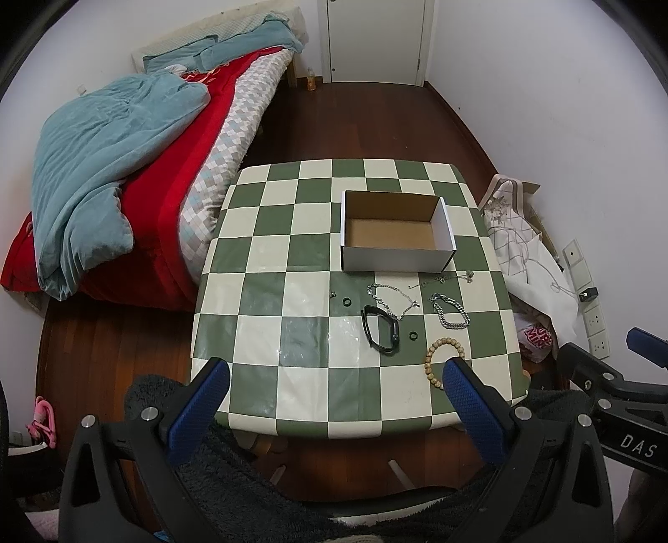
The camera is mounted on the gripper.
[INFO] the open white cardboard box seen at 395,254 distance from the green-and-white checkered table seen at 267,317: 226mm.
[INFO] the open white cardboard box seen at 395,254 observed depth: 386mm.
[INFO] the green-and-white checkered table seen at 267,317 z-depth: 404mm.
[INFO] farther from camera (the spot at 266,170 vs the black wristband seen at 381,329): The spot at 266,170.
[INFO] the spot at 341,414 z distance from camera: 334mm.
